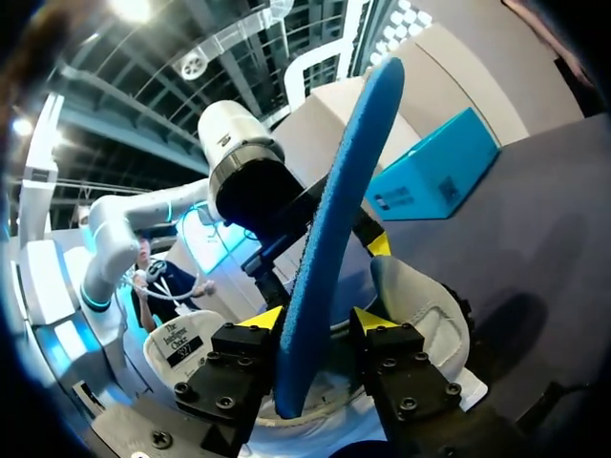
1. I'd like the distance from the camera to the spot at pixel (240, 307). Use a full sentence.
The range from the camera to the spot at pixel (240, 307) is 1.906 metres.
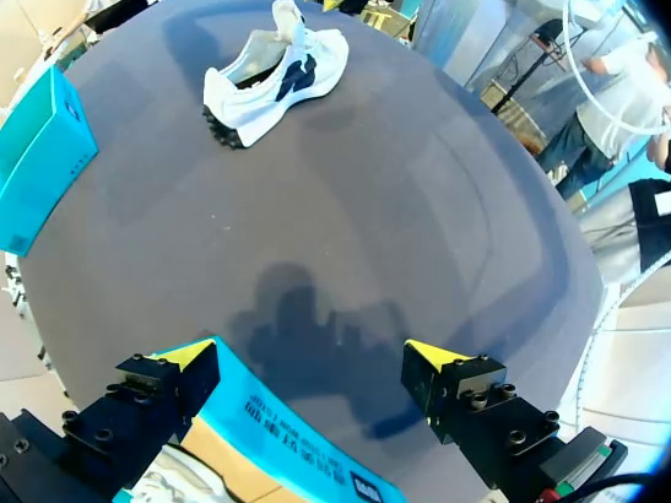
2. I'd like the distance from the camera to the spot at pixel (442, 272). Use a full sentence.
The range from the camera to the spot at pixel (442, 272) is 0.336 metres.
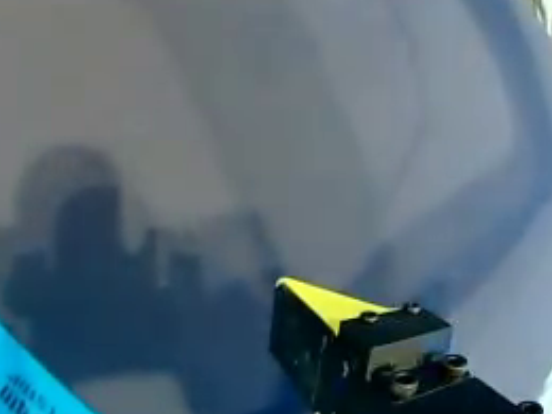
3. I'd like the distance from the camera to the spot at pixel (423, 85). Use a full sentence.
The range from the camera to the spot at pixel (423, 85) is 0.403 metres.
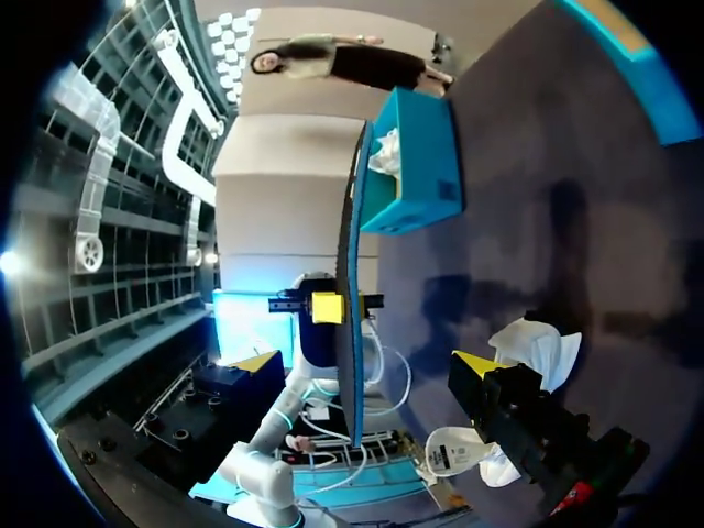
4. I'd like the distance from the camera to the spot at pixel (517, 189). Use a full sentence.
The range from the camera to the spot at pixel (517, 189) is 0.292 metres.
